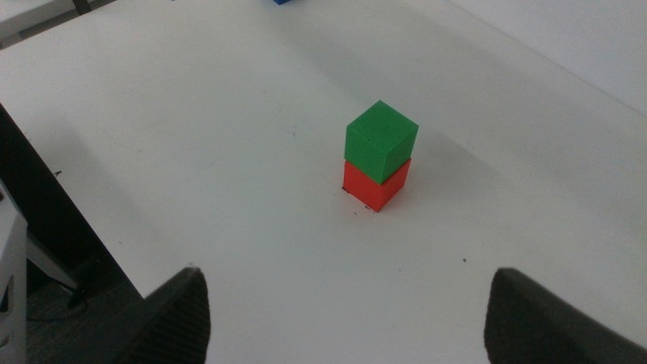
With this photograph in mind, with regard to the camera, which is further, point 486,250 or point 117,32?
point 117,32

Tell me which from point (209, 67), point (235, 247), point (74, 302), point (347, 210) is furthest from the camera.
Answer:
point (74, 302)

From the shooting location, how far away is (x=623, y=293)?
0.466m

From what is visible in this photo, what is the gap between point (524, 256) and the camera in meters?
0.485

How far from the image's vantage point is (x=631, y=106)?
607 millimetres

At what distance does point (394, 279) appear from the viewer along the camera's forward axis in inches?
18.15

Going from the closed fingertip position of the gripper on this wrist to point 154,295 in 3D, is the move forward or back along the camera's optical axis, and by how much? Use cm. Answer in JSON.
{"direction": "back", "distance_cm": 2.0}

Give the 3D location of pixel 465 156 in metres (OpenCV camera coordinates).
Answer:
(0.183, -0.035, 0.563)

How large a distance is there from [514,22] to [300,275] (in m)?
0.485

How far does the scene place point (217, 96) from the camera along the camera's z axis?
597 millimetres

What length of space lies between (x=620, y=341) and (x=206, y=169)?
48.4 centimetres

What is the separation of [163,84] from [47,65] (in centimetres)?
16.2

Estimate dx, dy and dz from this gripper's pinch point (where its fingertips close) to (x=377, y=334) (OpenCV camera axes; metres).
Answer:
(0.050, 0.108, 0.310)

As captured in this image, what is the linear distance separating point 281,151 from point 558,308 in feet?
1.545

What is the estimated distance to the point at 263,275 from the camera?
45.6cm

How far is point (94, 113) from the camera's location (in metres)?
0.568

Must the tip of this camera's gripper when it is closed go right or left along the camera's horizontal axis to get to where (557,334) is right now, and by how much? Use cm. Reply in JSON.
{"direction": "right", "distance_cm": 3.8}

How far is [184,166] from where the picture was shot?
0.529 m

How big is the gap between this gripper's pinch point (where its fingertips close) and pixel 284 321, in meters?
0.329

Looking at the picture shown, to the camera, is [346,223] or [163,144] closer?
[346,223]

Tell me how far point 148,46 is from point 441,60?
0.420 m

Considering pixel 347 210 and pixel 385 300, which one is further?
pixel 347 210

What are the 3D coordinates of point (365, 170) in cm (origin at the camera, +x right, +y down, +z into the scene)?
(4.9, -1.4, 46.1)

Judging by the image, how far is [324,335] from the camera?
42.5cm

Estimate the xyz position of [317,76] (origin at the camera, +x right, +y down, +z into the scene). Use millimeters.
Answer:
(2, -149, 631)

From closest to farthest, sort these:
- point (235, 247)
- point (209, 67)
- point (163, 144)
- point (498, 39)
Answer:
1. point (235, 247)
2. point (163, 144)
3. point (209, 67)
4. point (498, 39)

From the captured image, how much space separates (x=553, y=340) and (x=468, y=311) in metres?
0.384
